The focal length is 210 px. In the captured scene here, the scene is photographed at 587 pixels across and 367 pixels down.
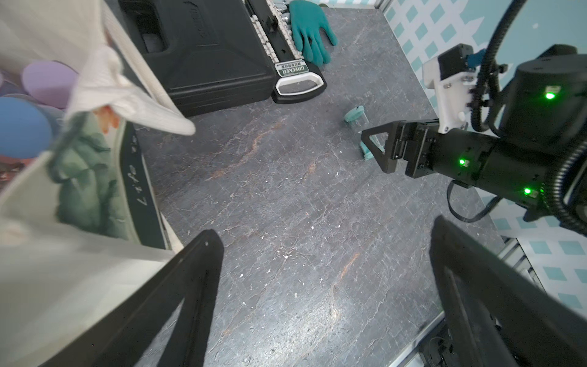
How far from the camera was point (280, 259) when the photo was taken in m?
0.34

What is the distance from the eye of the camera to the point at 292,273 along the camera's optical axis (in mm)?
343

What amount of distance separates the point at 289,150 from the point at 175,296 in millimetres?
362

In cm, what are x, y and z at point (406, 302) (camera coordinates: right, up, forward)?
(22.4, -23.6, 41.2)

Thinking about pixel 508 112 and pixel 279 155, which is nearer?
pixel 508 112

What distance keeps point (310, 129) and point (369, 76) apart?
25.0 centimetres

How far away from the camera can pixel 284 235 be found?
36.2cm

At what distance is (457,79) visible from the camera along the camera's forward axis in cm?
24.0

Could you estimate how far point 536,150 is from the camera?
193 mm

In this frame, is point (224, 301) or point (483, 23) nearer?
point (224, 301)

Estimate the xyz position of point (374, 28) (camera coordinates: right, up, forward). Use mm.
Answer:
(242, 424, 624)

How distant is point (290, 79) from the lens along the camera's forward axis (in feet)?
1.34

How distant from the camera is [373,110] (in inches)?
20.54

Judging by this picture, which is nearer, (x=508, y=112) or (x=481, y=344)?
(x=481, y=344)

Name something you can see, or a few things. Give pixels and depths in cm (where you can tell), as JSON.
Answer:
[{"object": "hourglass", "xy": [356, 117], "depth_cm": 47.7}, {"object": "cream canvas bag", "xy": [63, 270]}]

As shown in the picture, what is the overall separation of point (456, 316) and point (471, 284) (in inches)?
0.63

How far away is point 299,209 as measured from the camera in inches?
15.49

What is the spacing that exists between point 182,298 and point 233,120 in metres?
0.34
